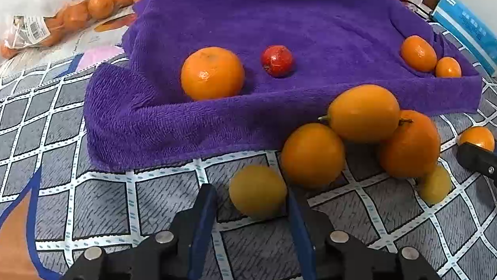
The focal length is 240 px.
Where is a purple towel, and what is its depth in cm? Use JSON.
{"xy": [343, 34], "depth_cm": 23.8}
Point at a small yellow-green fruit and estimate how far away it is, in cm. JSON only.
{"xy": [258, 189], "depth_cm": 10.9}
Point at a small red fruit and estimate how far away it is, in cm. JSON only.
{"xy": [277, 61], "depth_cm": 17.2}
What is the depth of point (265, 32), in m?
0.229
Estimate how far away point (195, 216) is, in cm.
9.0
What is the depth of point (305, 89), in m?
0.127
